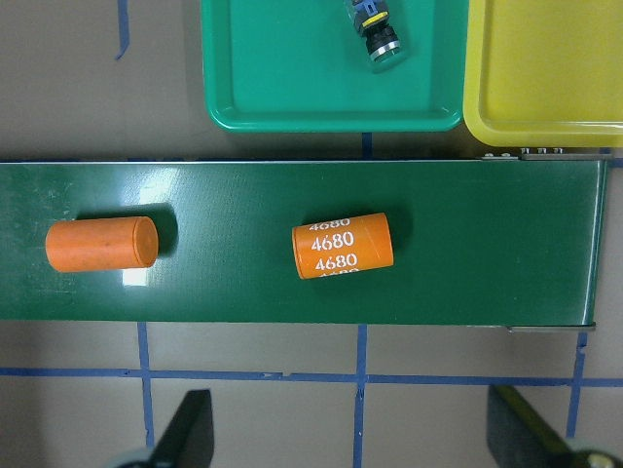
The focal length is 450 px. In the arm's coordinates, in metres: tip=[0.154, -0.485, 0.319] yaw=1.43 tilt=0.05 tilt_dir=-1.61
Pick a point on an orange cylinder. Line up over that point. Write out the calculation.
Orange cylinder: at (348, 244)
Going straight down, the gripper lands at: (340, 271)
Offset right in the image ~ 0.008 m
Offset up in the image ~ 0.023 m
Image right, in the arm's axes = (cos(yaw), sin(yaw)) = (cos(1.43), sin(1.43)) = (0.140, 0.990)
Image up, in the arm's axes = (-sin(yaw), cos(yaw)) = (-0.990, 0.140)
Move = offset right * image right + offset up * image up = 0.008 * (0.140, 0.990) + 0.023 * (-0.990, 0.140) = (-0.022, 0.011) m
New position = tip + move = (0.154, -0.485) + (-0.022, 0.011) = (0.132, -0.474) m
Length of the move = sqrt((-0.022)**2 + 0.011**2) = 0.025 m
Lined up to begin with (within 0.02 m)? 0.025 >= 0.02, so no
